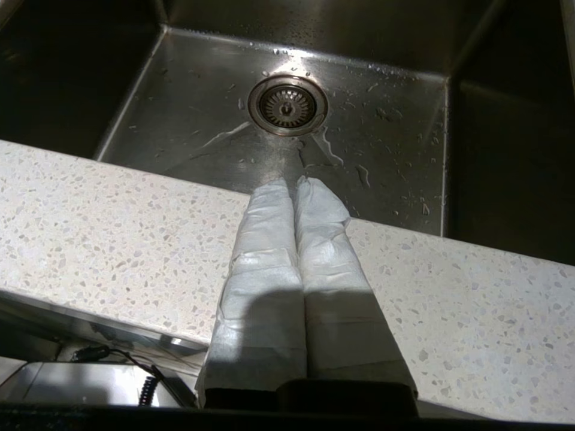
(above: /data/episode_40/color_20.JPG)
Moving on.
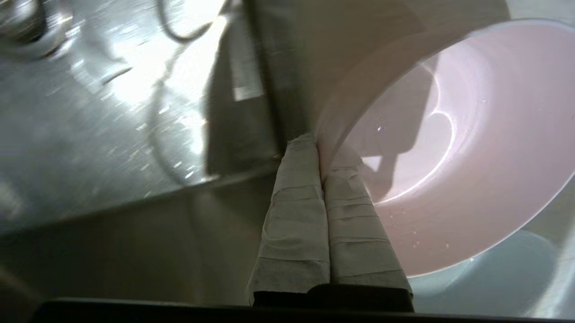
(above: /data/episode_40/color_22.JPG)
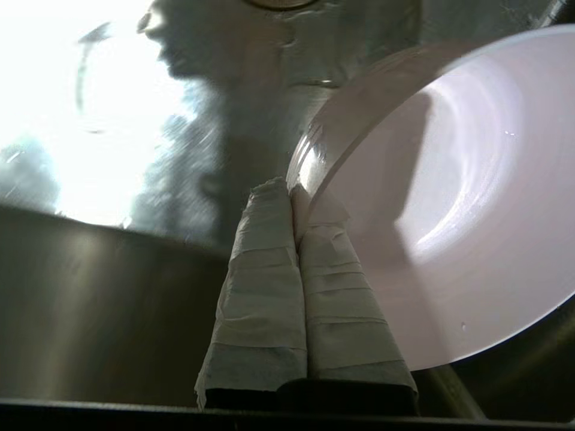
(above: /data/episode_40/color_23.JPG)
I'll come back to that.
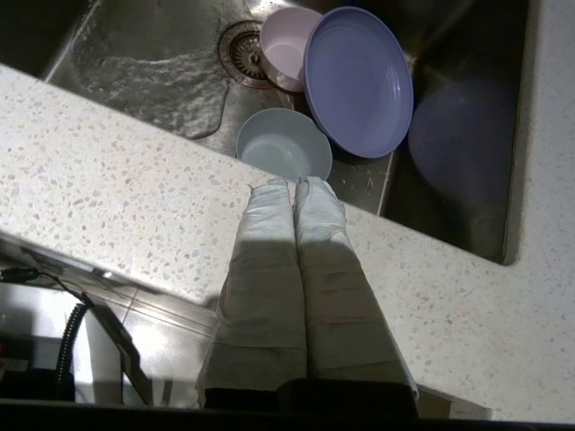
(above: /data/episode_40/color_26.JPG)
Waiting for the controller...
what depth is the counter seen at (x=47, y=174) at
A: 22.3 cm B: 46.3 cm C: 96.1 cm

A

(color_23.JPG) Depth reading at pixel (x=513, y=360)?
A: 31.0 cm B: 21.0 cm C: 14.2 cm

A

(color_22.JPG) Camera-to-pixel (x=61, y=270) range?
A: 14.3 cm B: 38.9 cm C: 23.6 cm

B

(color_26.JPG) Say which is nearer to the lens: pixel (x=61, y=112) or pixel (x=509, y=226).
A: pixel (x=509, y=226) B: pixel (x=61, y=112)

B

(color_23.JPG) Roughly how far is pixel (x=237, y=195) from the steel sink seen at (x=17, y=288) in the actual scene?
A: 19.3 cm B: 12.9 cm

A

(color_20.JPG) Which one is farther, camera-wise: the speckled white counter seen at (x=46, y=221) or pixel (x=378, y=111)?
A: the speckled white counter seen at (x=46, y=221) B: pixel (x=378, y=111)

B

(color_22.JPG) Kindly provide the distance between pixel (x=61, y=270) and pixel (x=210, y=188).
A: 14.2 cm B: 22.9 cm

B

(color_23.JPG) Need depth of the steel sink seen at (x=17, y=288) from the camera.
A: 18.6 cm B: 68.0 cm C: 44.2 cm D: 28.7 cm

D

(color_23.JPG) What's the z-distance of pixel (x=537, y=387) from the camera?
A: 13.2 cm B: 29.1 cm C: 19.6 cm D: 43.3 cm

B

